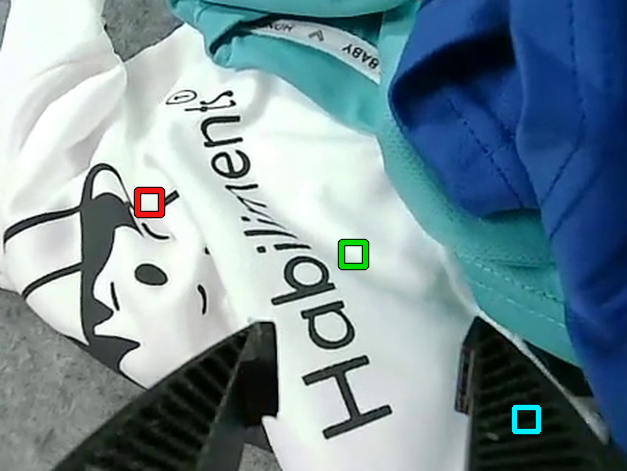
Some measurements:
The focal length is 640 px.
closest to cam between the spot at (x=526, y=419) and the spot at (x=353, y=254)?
spot at (x=526, y=419)
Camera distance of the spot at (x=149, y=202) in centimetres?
21.6
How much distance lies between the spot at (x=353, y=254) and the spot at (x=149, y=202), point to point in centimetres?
7.4
